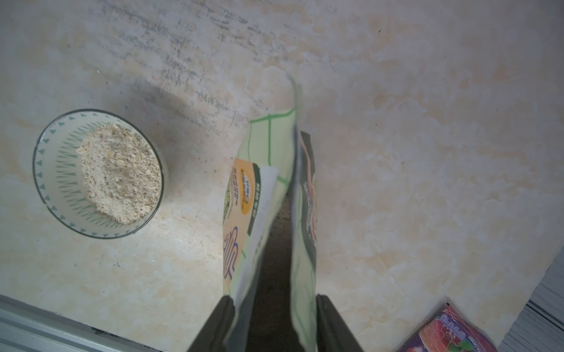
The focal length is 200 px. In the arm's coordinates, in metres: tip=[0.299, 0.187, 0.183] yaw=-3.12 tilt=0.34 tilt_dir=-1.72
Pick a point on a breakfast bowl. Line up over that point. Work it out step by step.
Breakfast bowl: pixel (48, 170)
Where the gripper would land: (273, 208)
Gap right in the picture ≈ -0.213 m
Gap up in the picture ≈ 0.052 m
Picture right, in the arm's axes = (cos(yaw), sin(yaw)) = (cos(-3.12), sin(-3.12)) = (-1.000, -0.022)
Picture up, in the arm's axes = (-sin(yaw), cos(yaw)) = (0.022, -1.000)
Move = gap right · picture right + gap up · picture up = -0.213 · (-1.000, -0.022) + 0.052 · (0.022, -1.000) = (0.214, -0.047) m
Goal = tip + move = (0.299, 0.187) + (0.214, -0.047) = (0.513, 0.140) m
Length of the move = √(0.214² + (-0.047)²) = 0.219 m
Lined up before the move (within 0.02 m)? 0.219 ≥ 0.02, so no
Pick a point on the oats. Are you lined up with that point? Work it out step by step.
Oats: pixel (120, 174)
Where the gripper would land: (273, 208)
Gap right in the picture ≈ -0.156 m
Gap up in the picture ≈ 0.047 m
Picture right, in the arm's axes = (cos(yaw), sin(yaw)) = (cos(-3.12), sin(-3.12)) = (-1.000, -0.022)
Picture up, in the arm's axes = (-sin(yaw), cos(yaw)) = (0.022, -1.000)
Move = gap right · picture right + gap up · picture up = -0.156 · (-1.000, -0.022) + 0.047 · (0.022, -1.000) = (0.157, -0.044) m
Goal = tip + move = (0.299, 0.187) + (0.157, -0.044) = (0.456, 0.143) m
Length of the move = √(0.157² + (-0.044)²) = 0.163 m
Lined up (within 0.02 m)? 0.163 ≥ 0.02, so no
